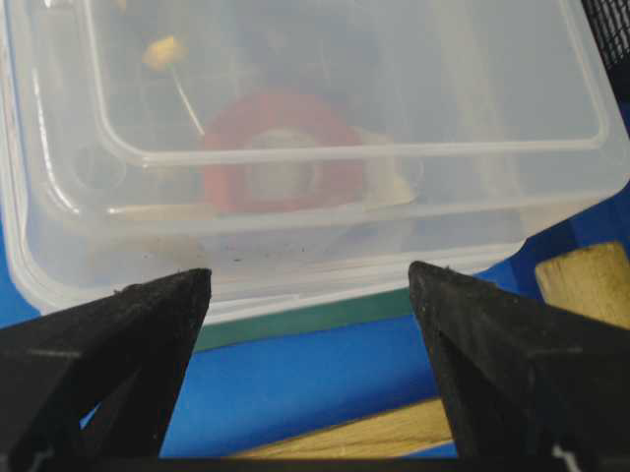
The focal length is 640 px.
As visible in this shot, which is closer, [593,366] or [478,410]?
[593,366]

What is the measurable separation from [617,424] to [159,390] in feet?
0.272

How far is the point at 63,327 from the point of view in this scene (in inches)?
3.95

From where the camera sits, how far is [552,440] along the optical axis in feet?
0.270

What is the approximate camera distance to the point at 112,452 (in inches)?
4.39

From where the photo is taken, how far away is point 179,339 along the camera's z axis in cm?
13.4

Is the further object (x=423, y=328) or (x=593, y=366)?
(x=423, y=328)

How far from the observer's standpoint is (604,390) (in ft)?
0.258

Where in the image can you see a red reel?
[277, 162]

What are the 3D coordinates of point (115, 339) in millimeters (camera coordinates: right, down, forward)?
(-31, 15, 100)

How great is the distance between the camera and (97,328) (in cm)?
10.0

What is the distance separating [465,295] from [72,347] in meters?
0.068

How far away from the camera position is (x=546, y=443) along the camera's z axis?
0.085m

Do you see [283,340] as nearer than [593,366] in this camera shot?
No

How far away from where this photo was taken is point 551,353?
0.290 feet

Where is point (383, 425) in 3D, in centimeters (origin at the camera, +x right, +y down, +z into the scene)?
(2.9, 7.2, 25.6)
